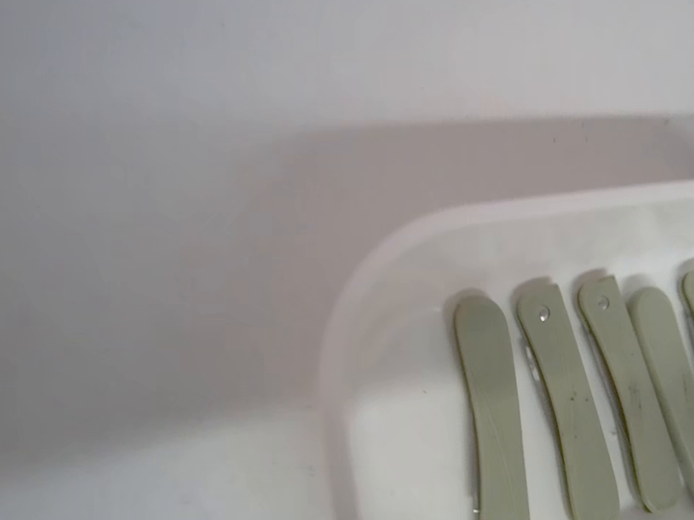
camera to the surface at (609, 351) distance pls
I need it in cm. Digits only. 19.3
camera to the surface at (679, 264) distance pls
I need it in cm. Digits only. 21.5
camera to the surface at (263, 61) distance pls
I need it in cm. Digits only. 22.4
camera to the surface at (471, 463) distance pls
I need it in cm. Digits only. 18.3
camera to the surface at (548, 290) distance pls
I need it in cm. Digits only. 20.0
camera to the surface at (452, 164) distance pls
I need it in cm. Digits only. 22.1
